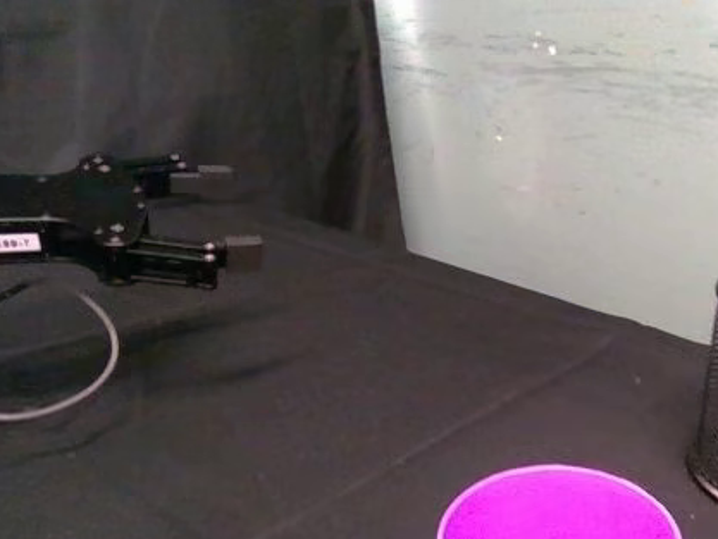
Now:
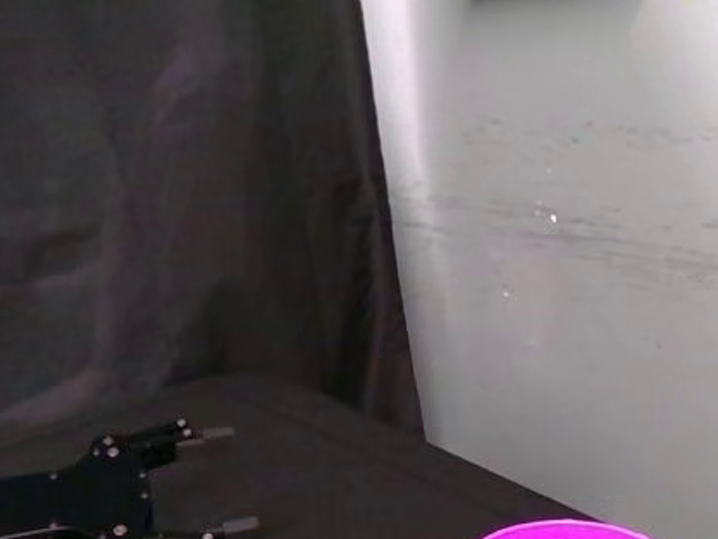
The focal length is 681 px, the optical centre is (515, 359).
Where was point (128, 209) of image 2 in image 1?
[101, 5]
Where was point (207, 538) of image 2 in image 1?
[209, 246]
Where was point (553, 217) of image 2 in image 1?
[552, 49]
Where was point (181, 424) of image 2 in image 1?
[175, 158]
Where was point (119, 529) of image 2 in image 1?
[116, 227]
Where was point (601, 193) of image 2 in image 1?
[604, 18]
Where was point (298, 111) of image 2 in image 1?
out of view
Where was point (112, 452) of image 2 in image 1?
[103, 168]
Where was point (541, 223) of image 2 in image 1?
[539, 56]
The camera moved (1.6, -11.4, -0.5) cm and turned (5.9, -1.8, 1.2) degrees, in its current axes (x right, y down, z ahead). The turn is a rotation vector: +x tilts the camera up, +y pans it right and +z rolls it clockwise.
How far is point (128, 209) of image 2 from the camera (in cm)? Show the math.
Same point in image 1: (101, 5)
Lens distortion: small
Without the rotation = (101, 5) rotated by (-5.9, 1.8, -1.2) degrees = (141, 103)
Shift in y = 103 - 209 = -106 px
Pixels from centre = 103 - 359 = -256 px
Depth = (focal length * move down - pixels from centre * move ahead) / shift = (681 * (-11.4) - (-256) * (-0.5)) / (-106) = (-7763.4 - 128) / (-106) = -7891.4 / (-106) = 74.4 cm
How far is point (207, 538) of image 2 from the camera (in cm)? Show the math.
Same point in image 1: (209, 246)
Lens distortion: small
Without the rotation = (209, 246) rotated by (-5.9, 1.8, -1.2) degrees = (236, 324)
Shift in y = 324 - 538 = -214 px
Pixels from centre = 324 - 359 = -35 px
Depth = (focal length * move down - pixels from centre * move ahead) / shift = (681 * (-11.4) - (-35) * (-0.5)) / (-214) = (-7763.4 - 17.5) / (-214) = -7780.9 / (-214) = 36.4 cm
